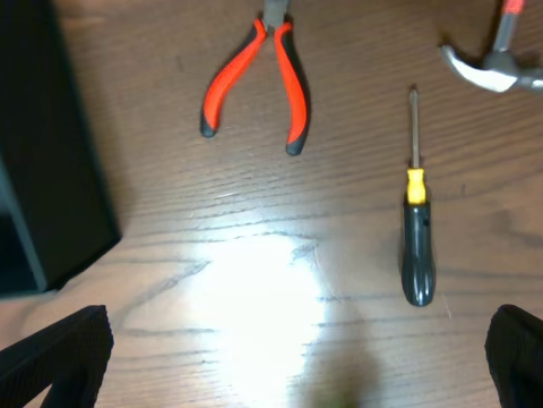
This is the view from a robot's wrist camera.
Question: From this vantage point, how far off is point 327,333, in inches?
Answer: About 11.5 inches.

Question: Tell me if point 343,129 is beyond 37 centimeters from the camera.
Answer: Nope.

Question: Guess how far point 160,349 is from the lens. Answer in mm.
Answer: About 314 millimeters.

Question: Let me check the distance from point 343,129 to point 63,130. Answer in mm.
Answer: About 185 millimeters.

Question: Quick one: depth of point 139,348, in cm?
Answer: About 31.6 centimeters.

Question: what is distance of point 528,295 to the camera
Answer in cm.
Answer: About 26.3 centimeters.

